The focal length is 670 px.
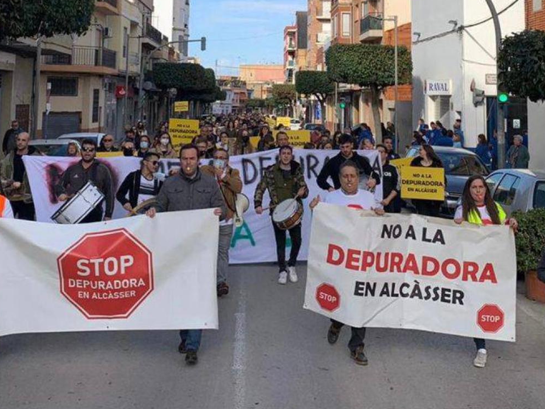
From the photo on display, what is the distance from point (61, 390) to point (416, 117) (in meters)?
34.1

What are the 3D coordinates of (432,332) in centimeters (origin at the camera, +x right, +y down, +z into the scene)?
(165, 133, 698)

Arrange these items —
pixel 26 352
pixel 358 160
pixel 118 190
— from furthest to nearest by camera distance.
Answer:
pixel 358 160 > pixel 118 190 > pixel 26 352

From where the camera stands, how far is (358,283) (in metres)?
6.09

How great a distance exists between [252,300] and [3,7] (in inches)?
284

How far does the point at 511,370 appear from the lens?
19.5ft

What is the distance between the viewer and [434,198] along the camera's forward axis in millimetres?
10669

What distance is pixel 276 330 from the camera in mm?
6841

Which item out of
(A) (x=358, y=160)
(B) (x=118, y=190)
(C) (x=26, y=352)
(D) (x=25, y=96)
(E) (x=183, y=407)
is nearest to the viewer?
(E) (x=183, y=407)

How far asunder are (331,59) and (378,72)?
354 centimetres

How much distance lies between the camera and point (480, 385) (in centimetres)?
554

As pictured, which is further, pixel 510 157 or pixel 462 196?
pixel 510 157

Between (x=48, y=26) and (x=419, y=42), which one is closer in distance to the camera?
(x=48, y=26)

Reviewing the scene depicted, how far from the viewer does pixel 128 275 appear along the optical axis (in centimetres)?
585

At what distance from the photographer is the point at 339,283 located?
6152 mm

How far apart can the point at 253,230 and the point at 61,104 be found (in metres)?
28.0

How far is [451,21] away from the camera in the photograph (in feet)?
99.6

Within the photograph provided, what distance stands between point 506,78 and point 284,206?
25.5 ft

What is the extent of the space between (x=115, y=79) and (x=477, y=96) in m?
26.4

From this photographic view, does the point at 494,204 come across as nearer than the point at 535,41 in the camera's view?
Yes

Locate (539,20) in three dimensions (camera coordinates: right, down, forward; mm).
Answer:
(8520, -5865, 21650)

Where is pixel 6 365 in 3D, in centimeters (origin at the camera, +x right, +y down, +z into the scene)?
(-230, 139, 570)

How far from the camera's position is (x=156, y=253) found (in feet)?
19.4
